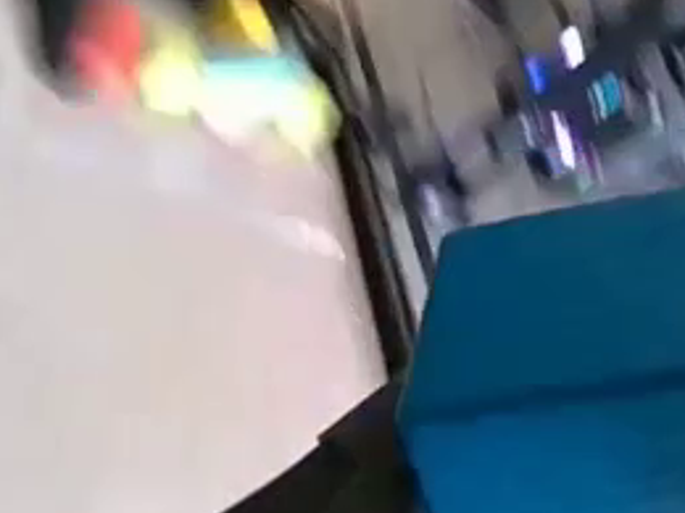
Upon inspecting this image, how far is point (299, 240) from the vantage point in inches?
21.94

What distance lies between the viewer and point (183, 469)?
0.41 m

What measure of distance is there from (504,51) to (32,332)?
10.520 feet

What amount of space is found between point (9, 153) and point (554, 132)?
289.4 centimetres

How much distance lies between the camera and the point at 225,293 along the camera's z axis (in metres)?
0.49

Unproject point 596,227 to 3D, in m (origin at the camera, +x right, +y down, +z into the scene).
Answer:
(0.027, -0.003, 0.087)

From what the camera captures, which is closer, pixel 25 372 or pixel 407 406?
pixel 407 406

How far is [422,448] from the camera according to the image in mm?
69

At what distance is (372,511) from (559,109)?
3304 mm

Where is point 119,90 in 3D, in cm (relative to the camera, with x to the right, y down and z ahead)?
(-12.3, -9.6, 51.9)

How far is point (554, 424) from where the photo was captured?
2.65 inches

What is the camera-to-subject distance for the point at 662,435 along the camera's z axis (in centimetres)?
6.6

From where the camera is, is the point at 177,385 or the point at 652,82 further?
the point at 652,82

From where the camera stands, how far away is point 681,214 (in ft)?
0.28

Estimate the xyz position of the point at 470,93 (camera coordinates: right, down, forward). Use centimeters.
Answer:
(46.2, -58.6, 301.3)

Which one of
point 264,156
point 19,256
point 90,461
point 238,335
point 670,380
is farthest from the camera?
point 264,156

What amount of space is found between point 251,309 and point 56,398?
0.13 meters

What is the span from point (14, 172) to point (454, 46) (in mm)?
2877

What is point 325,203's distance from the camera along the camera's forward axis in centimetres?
59.6

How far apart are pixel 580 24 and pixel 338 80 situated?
2752 millimetres

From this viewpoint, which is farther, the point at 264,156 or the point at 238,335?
the point at 264,156

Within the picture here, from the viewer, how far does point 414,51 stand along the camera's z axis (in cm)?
288.1

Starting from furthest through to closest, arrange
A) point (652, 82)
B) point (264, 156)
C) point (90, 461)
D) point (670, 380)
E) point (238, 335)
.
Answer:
point (652, 82) → point (264, 156) → point (238, 335) → point (90, 461) → point (670, 380)
